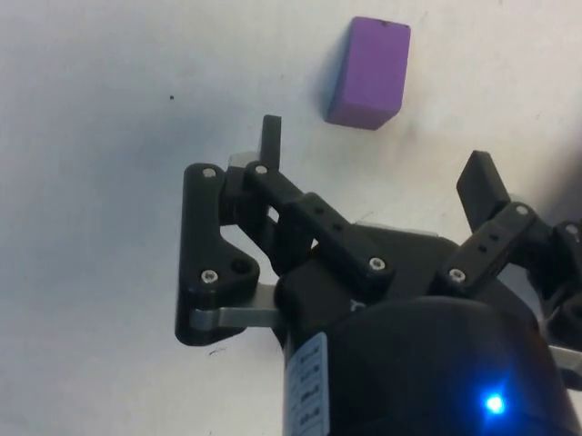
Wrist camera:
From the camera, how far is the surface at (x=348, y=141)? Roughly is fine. The surface at (x=348, y=141) sits about 313mm away.
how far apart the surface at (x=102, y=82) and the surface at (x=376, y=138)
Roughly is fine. approx 149mm
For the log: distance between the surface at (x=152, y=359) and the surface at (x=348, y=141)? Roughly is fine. Roughly 247mm.
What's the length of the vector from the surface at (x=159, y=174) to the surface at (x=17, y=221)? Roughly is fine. Roughly 98mm.
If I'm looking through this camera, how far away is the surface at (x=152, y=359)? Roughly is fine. Estimated at 442mm.
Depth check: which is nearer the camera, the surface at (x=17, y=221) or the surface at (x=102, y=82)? I'd say the surface at (x=102, y=82).
